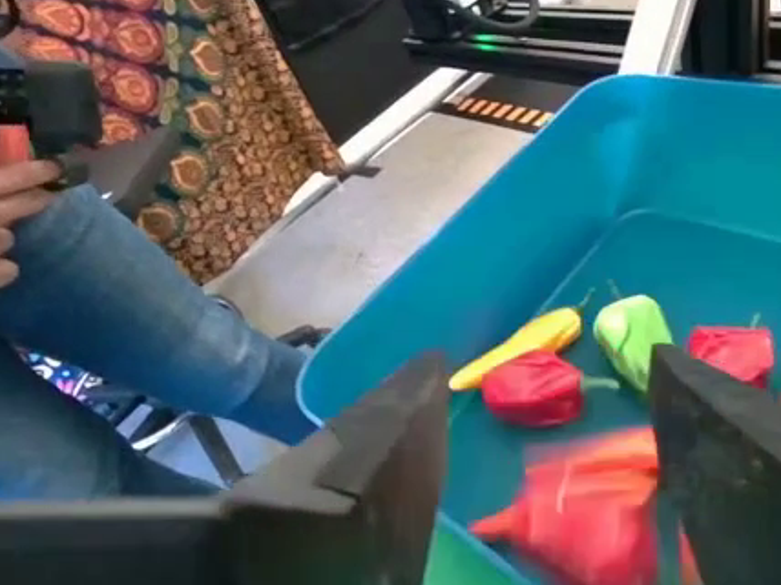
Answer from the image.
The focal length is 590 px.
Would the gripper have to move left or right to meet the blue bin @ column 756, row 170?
Right.
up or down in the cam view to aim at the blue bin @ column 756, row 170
Up.
